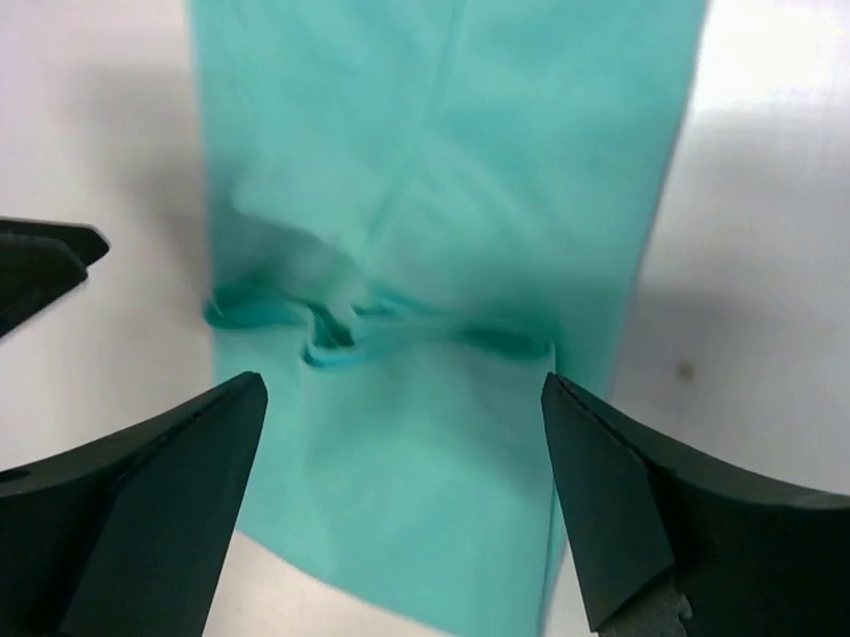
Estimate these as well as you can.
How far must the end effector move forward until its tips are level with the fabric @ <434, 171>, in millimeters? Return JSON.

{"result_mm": 110}

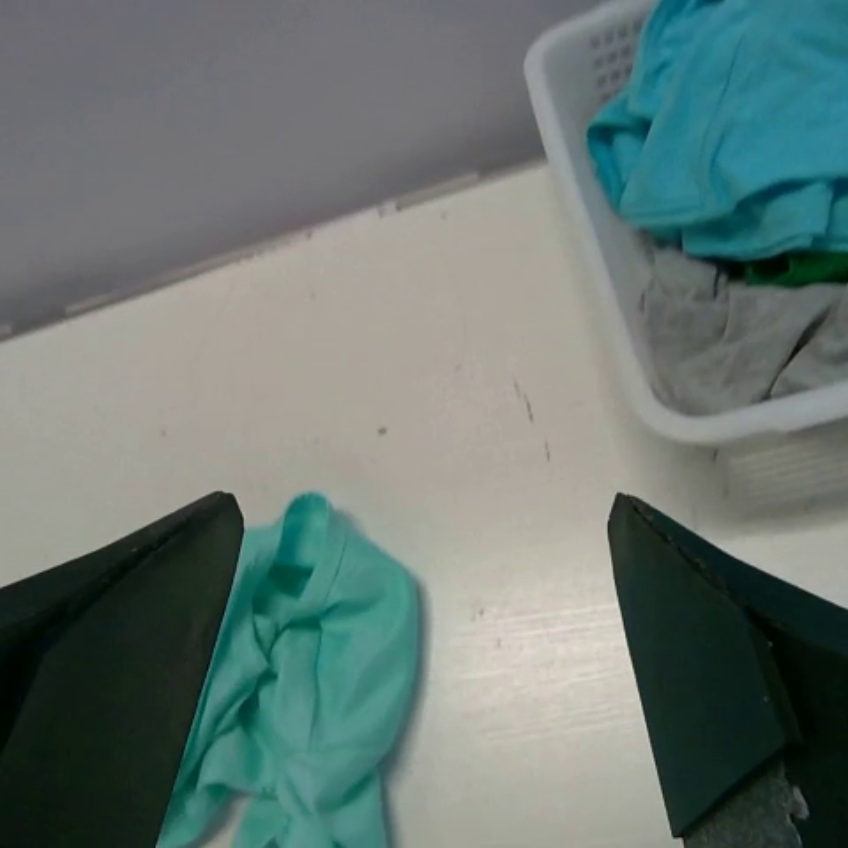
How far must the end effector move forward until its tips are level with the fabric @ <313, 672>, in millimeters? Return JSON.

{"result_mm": 73}

